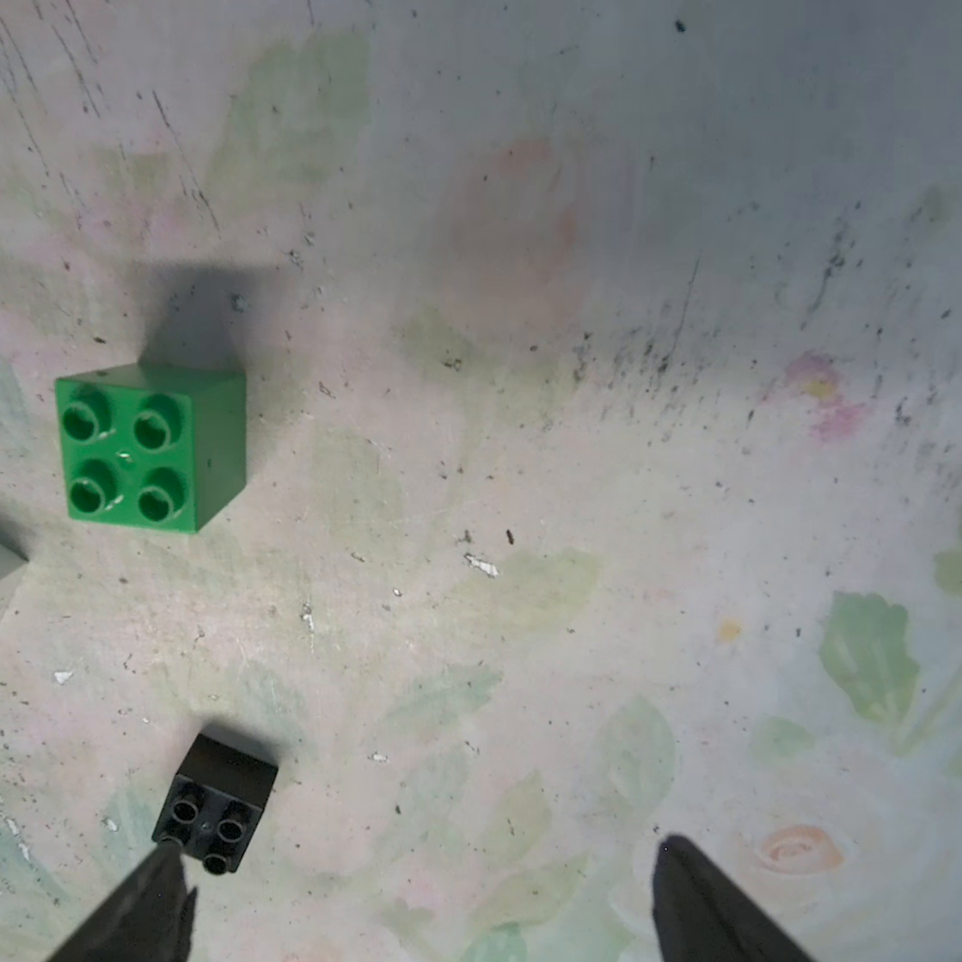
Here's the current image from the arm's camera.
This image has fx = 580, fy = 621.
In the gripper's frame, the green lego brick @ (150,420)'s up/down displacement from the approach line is 5.0 centimetres up.
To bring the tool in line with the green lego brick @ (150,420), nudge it left.
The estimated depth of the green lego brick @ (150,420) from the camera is 13.3 centimetres.
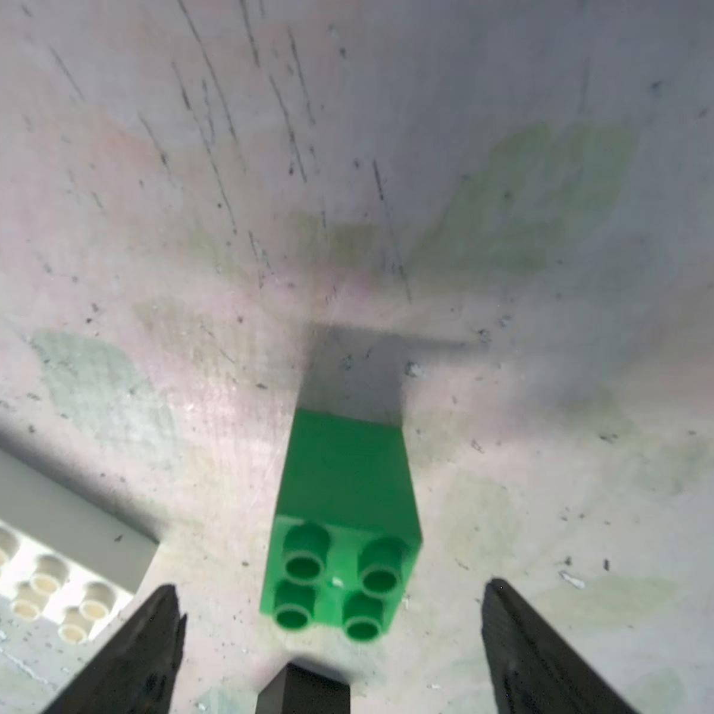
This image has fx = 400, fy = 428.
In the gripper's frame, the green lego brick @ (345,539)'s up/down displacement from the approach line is 2.1 centimetres up.
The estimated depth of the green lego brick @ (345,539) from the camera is 8.4 centimetres.
